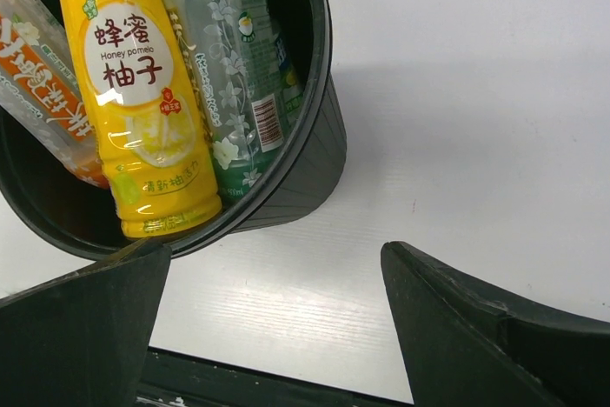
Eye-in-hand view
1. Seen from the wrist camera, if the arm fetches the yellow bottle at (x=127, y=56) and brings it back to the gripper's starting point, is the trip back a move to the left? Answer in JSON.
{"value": "no"}
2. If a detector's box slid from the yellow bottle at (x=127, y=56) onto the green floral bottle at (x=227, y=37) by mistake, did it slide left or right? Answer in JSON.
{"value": "right"}
